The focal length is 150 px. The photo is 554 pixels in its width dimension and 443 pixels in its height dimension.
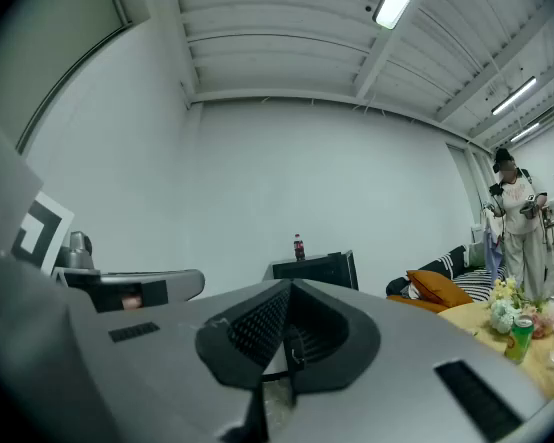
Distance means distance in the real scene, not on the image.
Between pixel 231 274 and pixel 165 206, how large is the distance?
733 mm

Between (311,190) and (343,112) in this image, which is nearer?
(311,190)

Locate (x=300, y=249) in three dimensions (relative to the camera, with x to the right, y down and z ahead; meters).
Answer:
(0.147, 0.179, 0.948)

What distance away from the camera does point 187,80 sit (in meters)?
0.991

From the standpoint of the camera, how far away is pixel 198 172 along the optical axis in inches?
48.77

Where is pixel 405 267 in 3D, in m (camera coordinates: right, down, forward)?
(1.243, 0.489, 1.178)

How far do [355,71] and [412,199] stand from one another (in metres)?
1.634

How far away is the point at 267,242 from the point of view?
46.03 inches

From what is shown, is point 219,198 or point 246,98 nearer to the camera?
point 219,198

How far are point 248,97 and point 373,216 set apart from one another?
6.128 feet

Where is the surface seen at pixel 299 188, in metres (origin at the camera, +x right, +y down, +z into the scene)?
(0.191, -0.282, 1.263)

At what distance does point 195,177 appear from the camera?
123.0 centimetres

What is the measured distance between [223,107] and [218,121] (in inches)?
9.00

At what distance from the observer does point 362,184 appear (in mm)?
1307

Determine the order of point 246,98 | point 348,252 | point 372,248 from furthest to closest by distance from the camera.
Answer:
1. point 246,98
2. point 372,248
3. point 348,252

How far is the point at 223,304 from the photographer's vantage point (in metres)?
0.077

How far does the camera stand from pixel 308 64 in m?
1.080

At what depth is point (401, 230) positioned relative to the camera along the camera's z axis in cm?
124.4

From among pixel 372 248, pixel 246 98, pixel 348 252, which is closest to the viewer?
pixel 348 252

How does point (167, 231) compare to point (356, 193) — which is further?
point (356, 193)

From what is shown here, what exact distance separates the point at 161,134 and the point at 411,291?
2.342 m

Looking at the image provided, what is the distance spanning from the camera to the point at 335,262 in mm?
808

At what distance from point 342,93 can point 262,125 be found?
1040 mm
